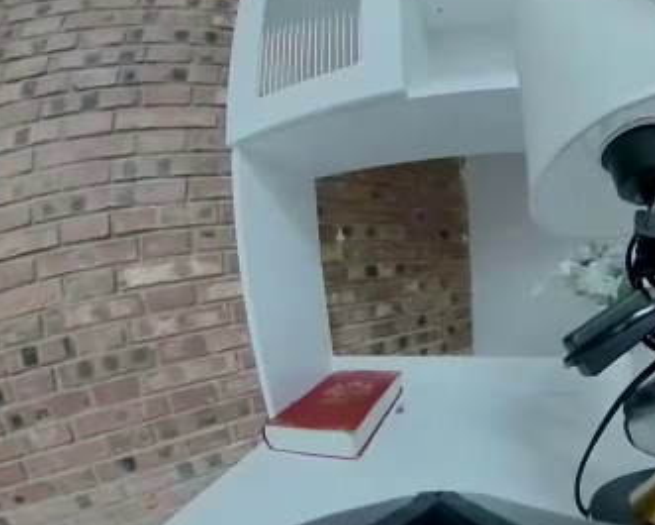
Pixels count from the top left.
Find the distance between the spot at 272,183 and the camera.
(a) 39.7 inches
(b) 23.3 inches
b
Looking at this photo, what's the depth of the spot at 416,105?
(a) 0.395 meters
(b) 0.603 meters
a
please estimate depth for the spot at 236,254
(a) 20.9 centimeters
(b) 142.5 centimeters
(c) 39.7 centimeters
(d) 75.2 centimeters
d
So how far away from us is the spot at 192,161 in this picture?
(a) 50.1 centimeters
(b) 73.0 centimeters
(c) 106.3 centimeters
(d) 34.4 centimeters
b
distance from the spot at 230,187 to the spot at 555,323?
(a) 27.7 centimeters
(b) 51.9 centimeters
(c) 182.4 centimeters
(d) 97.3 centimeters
d
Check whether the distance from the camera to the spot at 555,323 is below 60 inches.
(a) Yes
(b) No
a
